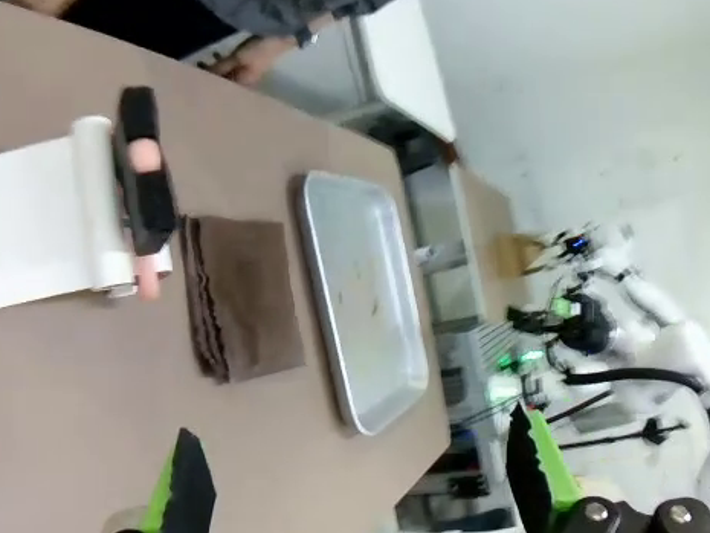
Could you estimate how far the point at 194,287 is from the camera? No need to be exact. 50cm.
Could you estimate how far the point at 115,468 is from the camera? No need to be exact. 38cm.
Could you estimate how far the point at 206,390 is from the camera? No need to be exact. 49cm.
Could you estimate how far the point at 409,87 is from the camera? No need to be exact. 142cm.
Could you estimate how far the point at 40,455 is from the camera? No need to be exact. 32cm.
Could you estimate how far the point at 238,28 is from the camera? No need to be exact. 66cm.
